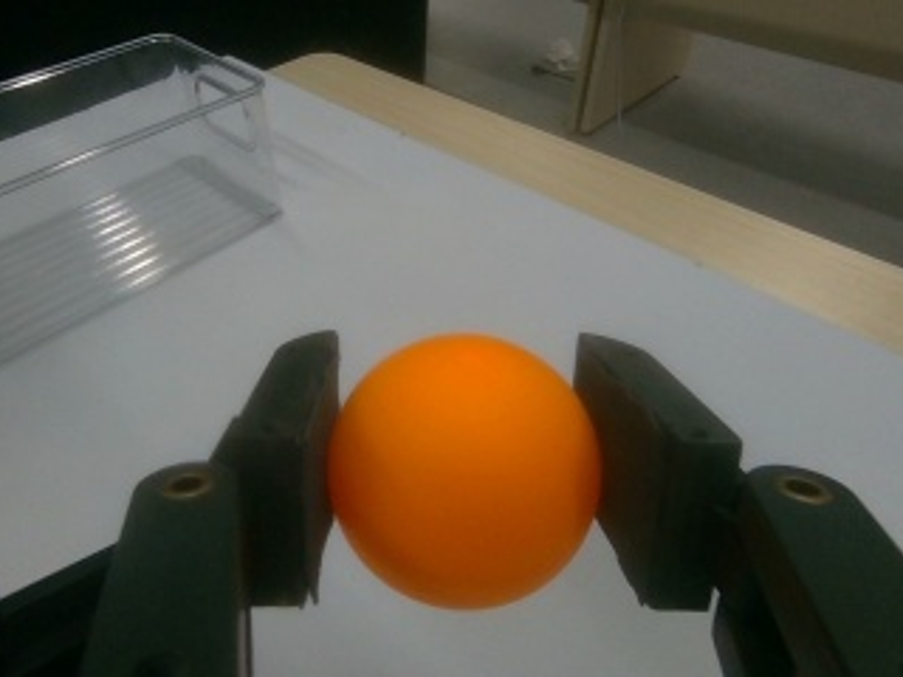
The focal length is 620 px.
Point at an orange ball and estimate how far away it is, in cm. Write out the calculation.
Position in the image: (464, 452)
Edges: (368, 375), (560, 567)
Span in the image = sqrt((560 - 368)^2 + (567 - 375)^2) = 272 px
Physical span: about 3.5 cm
Distance = focal length * physical span / span in the image = 620 * 3.5 / 272 = 8.0 cm
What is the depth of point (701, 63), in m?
2.06
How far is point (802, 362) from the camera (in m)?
0.26
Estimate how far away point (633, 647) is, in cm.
18.1
